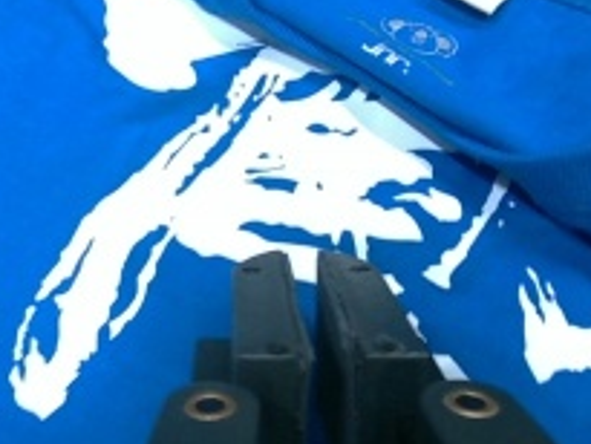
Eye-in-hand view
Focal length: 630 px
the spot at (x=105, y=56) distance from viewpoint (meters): 0.133
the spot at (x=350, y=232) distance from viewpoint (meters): 0.120
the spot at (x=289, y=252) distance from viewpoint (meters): 0.118
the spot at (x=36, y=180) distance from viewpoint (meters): 0.120
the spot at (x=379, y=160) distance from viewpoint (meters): 0.126
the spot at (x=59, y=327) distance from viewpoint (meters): 0.109
